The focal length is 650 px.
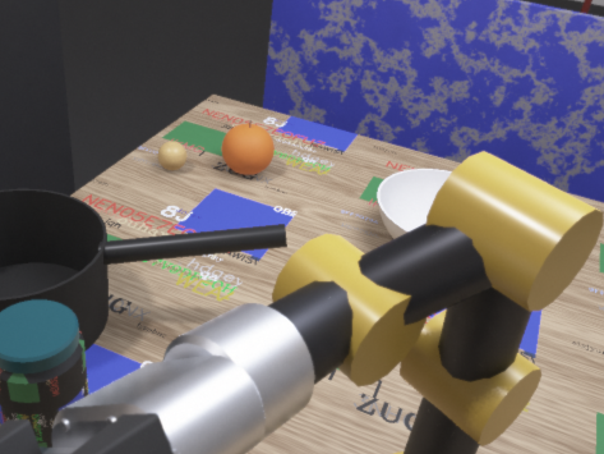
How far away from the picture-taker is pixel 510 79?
1.19 metres

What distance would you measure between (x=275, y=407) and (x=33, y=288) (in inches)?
18.60

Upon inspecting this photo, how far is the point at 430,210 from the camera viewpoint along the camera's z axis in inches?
13.38

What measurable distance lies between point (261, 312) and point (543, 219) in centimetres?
13.7

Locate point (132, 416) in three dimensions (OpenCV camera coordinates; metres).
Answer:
(-0.054, 0.060, 0.203)

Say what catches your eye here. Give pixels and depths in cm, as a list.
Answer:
- jar [35, 363]: 42.5 cm
- ball [171, 155]: 86.9 cm
- pot [31, 260]: 69.1 cm

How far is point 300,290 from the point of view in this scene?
0.33m

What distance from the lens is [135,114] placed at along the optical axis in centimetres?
242.3

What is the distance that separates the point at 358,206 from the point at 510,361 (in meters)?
0.51

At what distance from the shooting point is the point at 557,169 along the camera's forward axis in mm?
1239

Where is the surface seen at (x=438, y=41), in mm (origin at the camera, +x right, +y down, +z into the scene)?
(249, -338, 1201)

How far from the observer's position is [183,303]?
677 millimetres

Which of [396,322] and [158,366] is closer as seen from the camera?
[158,366]

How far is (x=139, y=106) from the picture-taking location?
248.0 centimetres

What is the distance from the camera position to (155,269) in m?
0.72

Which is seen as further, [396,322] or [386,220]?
[386,220]

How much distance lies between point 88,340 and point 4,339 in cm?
17.3

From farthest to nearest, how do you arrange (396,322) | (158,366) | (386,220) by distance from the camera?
(386,220)
(396,322)
(158,366)
